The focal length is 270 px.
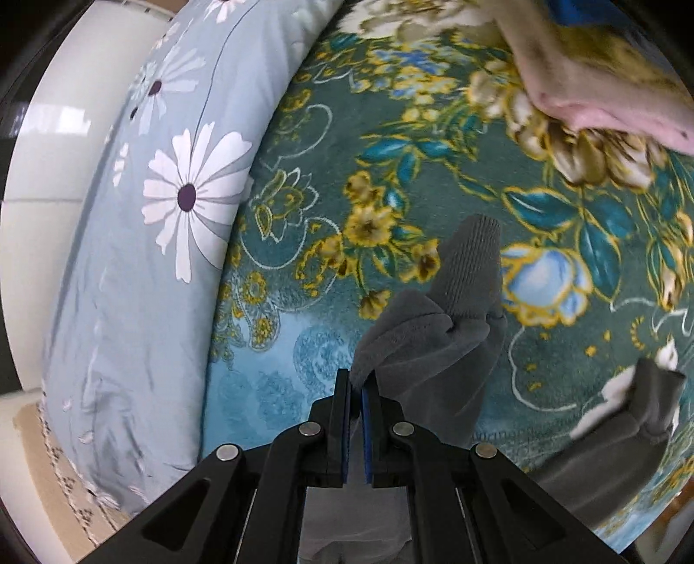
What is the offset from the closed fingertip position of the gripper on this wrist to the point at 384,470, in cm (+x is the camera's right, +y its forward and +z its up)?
(0.8, -6.4, -1.1)

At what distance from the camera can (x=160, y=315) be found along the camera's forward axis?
0.316 m

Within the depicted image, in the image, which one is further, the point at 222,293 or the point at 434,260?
the point at 222,293

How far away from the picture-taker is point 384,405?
9.4cm

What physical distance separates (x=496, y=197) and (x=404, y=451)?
0.643 ft

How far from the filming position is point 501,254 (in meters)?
0.184

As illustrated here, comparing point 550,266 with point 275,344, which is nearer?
point 550,266

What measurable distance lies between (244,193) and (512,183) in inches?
11.01

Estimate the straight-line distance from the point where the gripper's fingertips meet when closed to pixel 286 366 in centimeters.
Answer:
17.5

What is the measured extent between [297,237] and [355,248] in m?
0.064

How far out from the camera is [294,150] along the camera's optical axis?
0.247 meters

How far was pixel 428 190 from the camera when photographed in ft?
0.658

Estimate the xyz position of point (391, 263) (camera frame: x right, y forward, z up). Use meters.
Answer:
(0.034, 0.223, 0.035)

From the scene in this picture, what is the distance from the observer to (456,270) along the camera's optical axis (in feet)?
0.453

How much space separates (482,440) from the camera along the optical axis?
203mm

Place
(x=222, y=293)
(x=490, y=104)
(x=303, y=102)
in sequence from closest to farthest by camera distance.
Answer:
(x=490, y=104), (x=303, y=102), (x=222, y=293)

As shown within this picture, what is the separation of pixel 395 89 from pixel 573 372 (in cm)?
30.7

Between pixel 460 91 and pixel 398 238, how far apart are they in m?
0.160

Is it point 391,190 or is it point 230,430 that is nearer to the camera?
point 391,190

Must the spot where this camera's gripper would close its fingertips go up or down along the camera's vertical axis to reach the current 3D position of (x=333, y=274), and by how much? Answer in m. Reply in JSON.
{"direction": "up", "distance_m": 0.065}

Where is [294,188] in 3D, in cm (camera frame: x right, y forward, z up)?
(-5.9, 25.2, 12.1)

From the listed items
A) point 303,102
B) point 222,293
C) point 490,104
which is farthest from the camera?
point 222,293

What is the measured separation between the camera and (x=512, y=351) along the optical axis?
0.614 feet

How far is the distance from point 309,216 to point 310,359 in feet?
0.473

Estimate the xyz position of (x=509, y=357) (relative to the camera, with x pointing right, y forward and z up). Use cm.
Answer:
(12.9, 18.9, -4.3)

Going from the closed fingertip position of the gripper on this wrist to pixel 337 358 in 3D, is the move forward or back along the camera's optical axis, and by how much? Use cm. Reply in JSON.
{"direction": "forward", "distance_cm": 12.7}

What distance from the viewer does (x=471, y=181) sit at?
0.606ft
